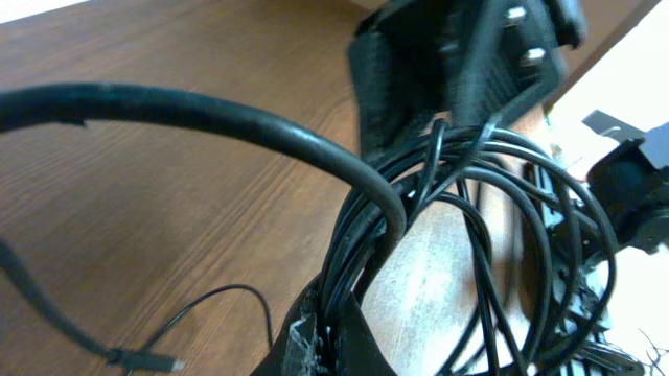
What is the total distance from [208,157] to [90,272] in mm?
163

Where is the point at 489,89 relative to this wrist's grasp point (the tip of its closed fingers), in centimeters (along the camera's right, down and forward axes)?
(6.8, -7.7, 5.1)

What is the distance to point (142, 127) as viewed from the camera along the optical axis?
383 mm

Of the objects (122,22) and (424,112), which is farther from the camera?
(122,22)

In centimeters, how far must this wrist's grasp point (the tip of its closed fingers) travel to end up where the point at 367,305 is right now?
24.4

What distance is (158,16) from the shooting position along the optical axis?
546mm

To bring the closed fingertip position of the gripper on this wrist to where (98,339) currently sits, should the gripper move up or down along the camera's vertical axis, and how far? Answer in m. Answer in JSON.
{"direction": "down", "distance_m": 0.076}

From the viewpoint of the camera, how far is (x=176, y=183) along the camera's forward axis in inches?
13.73

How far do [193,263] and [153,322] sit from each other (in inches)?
2.21

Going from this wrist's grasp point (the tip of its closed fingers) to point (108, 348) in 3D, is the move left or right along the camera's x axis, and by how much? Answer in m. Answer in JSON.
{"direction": "left", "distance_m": 0.162}

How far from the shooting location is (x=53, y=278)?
0.260m

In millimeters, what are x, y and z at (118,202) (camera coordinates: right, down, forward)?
(-203, 13, 316)

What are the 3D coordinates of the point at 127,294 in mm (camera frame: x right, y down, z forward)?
(-166, 84, 268)

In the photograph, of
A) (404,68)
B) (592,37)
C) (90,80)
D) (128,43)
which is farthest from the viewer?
(592,37)

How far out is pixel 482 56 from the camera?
131 millimetres

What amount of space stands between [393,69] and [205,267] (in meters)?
0.232

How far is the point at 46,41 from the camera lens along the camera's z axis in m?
0.430

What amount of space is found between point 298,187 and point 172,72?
249 mm

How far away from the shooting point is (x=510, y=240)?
0.447m

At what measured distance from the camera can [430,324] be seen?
332 millimetres

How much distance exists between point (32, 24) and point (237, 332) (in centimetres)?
48.9

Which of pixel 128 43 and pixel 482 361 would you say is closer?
pixel 482 361

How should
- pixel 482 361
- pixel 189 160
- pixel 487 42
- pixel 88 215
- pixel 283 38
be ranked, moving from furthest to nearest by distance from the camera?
pixel 283 38 > pixel 189 160 > pixel 482 361 > pixel 88 215 > pixel 487 42

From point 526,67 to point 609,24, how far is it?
784mm

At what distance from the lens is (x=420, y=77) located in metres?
0.191

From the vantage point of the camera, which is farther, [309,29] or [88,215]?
[309,29]

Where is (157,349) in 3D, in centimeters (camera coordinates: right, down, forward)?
(-13.2, 12.0, 25.0)
